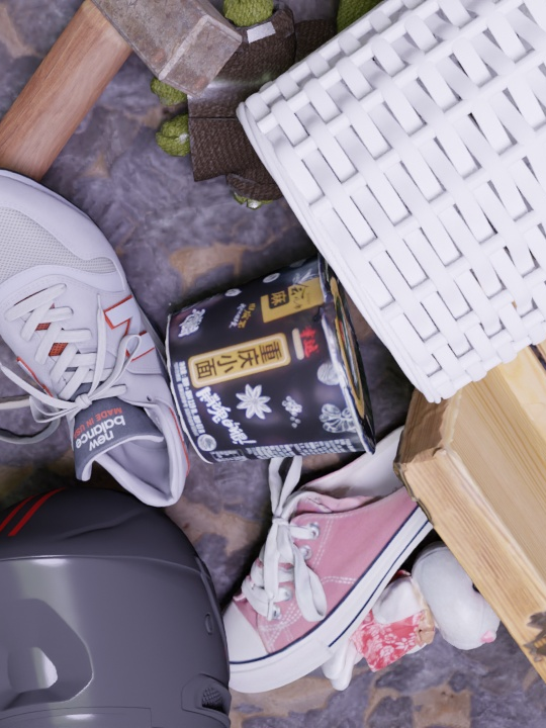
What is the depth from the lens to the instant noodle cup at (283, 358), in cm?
60.3
